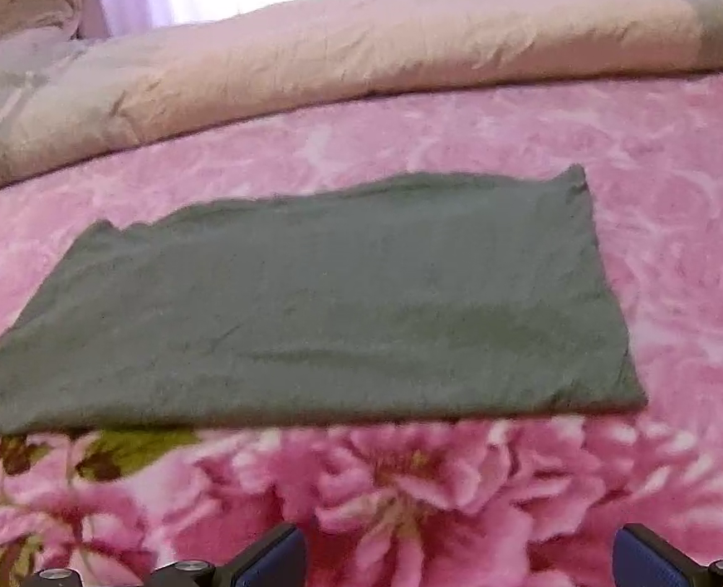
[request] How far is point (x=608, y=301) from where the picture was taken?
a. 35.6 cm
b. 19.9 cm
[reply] a. 35.6 cm
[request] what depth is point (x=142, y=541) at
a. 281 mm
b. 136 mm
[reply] a. 281 mm
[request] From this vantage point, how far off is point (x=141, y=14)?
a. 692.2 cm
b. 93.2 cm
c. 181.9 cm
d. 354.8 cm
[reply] c. 181.9 cm
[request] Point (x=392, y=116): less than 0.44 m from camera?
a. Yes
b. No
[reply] b. No
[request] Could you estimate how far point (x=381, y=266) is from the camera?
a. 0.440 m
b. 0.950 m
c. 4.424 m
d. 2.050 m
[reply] a. 0.440 m
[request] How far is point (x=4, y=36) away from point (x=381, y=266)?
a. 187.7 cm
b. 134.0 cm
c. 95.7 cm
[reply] a. 187.7 cm
